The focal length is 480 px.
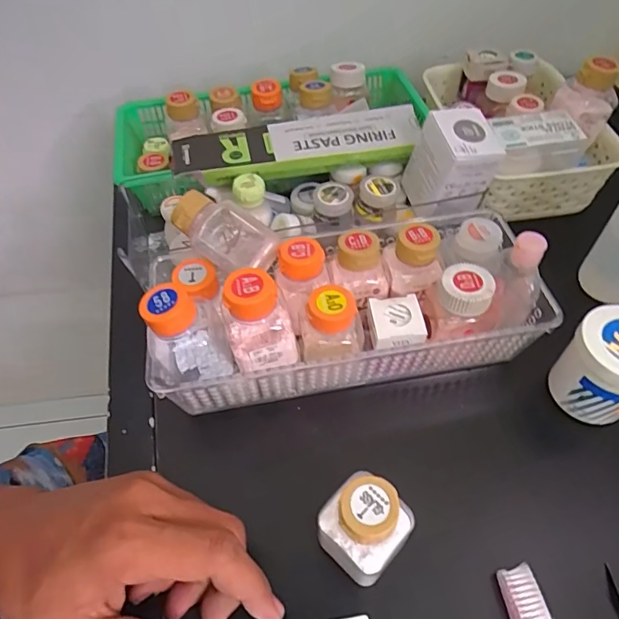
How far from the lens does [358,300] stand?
34.9 centimetres

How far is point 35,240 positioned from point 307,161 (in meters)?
0.477

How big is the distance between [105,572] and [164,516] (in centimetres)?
3.4

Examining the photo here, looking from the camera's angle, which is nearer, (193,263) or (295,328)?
(193,263)

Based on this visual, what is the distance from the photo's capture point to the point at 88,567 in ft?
0.732

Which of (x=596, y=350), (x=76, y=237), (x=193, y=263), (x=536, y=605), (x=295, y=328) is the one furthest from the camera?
(x=76, y=237)

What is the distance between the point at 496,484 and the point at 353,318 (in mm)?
308

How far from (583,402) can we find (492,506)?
0.785ft

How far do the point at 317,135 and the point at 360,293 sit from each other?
0.145 m

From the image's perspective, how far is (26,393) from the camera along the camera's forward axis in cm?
95.9

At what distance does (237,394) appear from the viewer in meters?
0.326

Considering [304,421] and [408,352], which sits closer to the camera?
[408,352]

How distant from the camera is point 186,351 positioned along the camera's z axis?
0.336 m

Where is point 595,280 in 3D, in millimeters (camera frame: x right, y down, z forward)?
(224, -23, 374)

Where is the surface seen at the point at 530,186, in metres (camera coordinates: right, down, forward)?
(0.190, -0.106, 0.411)

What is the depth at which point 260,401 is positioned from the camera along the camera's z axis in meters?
0.340

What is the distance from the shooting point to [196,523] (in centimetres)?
23.9

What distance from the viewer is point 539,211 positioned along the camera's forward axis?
444mm

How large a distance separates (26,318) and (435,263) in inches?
29.05

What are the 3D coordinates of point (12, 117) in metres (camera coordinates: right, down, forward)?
(-0.286, -0.185, 0.461)

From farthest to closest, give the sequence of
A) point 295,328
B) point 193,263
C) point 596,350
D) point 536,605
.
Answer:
point 295,328
point 193,263
point 596,350
point 536,605

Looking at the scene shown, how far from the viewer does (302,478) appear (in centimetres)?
39.2
